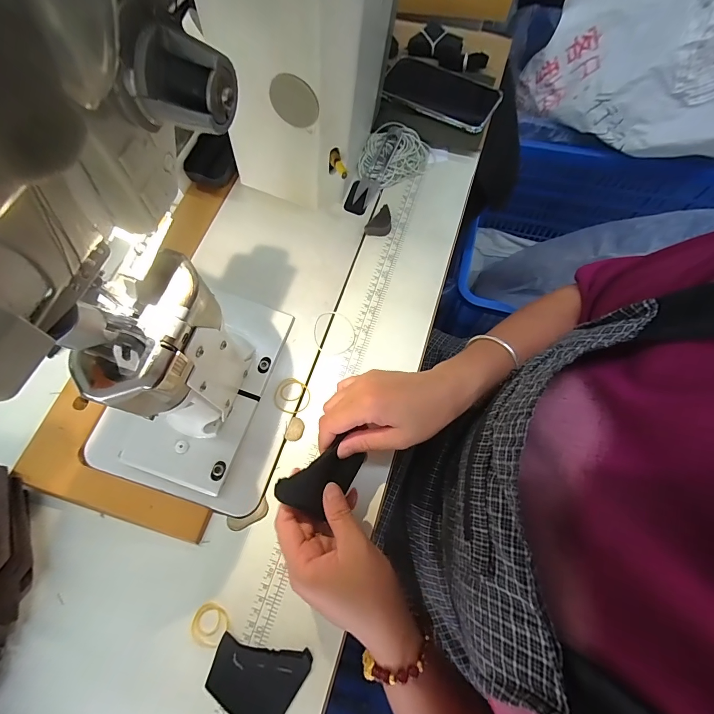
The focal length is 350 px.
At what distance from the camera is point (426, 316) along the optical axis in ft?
1.311

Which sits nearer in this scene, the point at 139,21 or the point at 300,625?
the point at 139,21

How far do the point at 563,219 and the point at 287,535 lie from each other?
0.960 m

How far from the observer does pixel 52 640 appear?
1.009 ft

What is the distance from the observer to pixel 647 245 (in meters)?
0.634

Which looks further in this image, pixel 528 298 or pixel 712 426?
pixel 528 298

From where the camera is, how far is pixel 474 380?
30.4 cm

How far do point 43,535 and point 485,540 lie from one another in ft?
1.322

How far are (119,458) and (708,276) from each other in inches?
18.97

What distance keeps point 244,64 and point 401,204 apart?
0.742ft

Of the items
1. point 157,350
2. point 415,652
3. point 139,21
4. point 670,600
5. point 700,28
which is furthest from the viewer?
point 700,28

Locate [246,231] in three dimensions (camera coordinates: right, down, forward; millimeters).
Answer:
(-135, -154, 432)

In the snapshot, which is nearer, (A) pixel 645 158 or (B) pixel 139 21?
(B) pixel 139 21

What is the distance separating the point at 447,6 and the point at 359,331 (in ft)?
2.211

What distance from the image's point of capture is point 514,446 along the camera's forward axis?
0.202m

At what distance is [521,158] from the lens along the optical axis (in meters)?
0.749

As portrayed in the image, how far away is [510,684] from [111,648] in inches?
12.93

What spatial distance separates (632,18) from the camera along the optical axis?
63.6cm

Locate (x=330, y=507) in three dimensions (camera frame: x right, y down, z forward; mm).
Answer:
(-21, 120, 281)

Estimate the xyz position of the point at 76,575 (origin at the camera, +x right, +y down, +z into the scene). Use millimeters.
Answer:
(-260, 203, 326)

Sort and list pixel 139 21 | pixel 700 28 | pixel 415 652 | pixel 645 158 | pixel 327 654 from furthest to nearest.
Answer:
pixel 645 158
pixel 700 28
pixel 327 654
pixel 415 652
pixel 139 21

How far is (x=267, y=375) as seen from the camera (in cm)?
37.5

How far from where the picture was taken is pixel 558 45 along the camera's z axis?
67.7 cm
